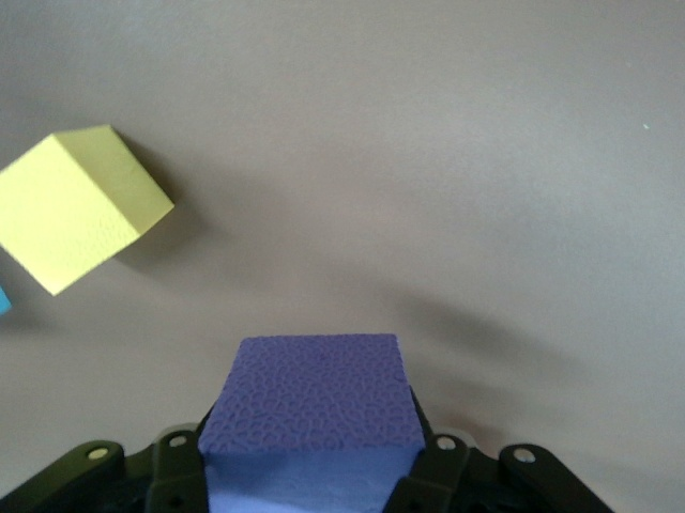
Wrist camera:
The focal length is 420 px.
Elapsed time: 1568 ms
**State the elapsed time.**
The elapsed time is 1568 ms.

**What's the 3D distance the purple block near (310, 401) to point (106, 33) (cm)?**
The distance is about 23.5 cm.

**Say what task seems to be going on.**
The gripper seems to be picking up or moving a purple block.

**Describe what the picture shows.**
A black gripper holds a textured purple block over a plain grey surface, with a yellow block to the left and a bit of something blue at the left edge.

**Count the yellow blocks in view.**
There is one yellow block.

